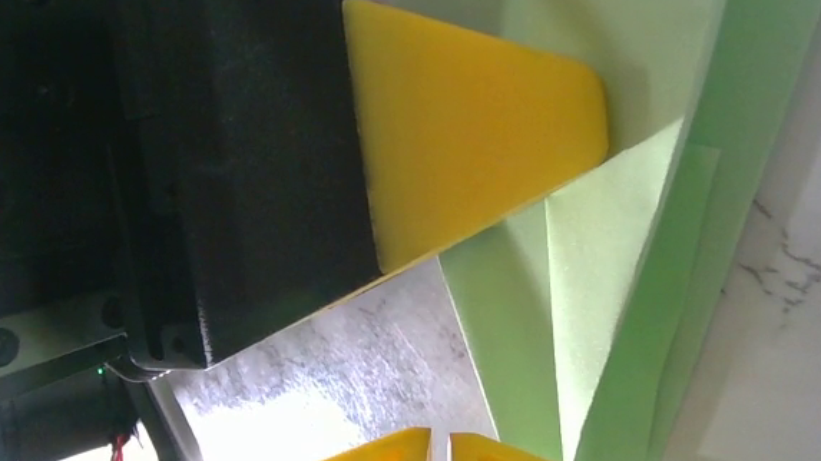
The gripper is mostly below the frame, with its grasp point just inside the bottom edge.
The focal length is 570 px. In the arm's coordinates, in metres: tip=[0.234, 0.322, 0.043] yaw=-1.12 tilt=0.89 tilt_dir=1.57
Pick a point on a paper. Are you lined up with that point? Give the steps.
Paper: pixel (639, 36)
Going straight down, the gripper lands at: (557, 411)
Error right in the image ≈ 0.017 m
Error up in the image ≈ 0.070 m
Image right, in the arm's axes = (cos(yaw), sin(yaw)) = (cos(-1.12), sin(-1.12)) = (0.436, -0.900)
Image up, in the arm's axes = (-sin(yaw), cos(yaw)) = (0.900, 0.436)
Move = error right · image right + error up · image up = 0.017 · (0.436, -0.900) + 0.070 · (0.900, 0.436) = (0.070, 0.015) m
Target = tip + move = (0.234, 0.322) + (0.070, 0.015) = (0.304, 0.337) m
Distance to move = √(0.070² + 0.015²) = 0.072 m
Lined up (within 0.02 m)? 0.072 ≥ 0.02, so no
